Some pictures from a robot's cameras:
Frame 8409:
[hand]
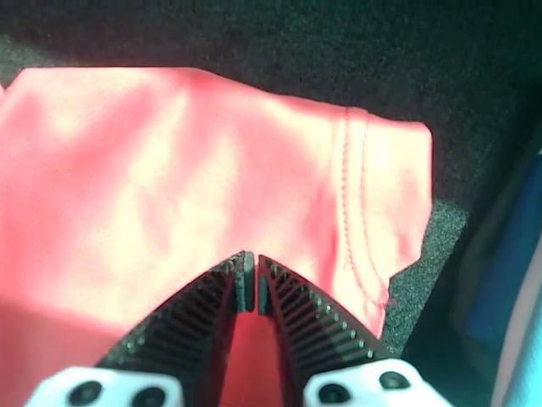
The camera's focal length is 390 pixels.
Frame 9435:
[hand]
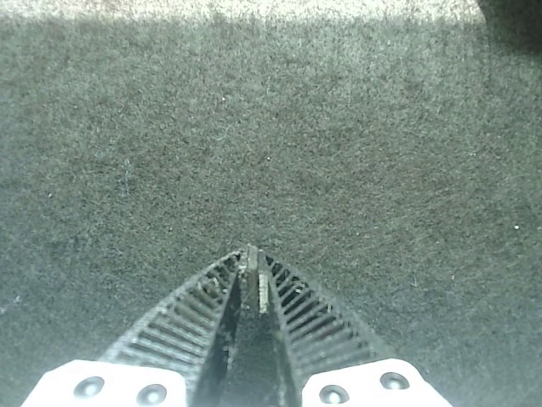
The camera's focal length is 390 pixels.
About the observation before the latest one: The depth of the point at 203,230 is 14.7 centimetres.
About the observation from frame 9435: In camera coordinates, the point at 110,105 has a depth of 16.0 centimetres.
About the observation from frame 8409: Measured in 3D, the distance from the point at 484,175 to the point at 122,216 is 15.0 centimetres.
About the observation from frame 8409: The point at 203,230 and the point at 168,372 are 7.1 centimetres apart.
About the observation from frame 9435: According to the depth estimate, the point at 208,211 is 15.1 centimetres from the camera.
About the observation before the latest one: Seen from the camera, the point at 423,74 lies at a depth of 16.3 centimetres.
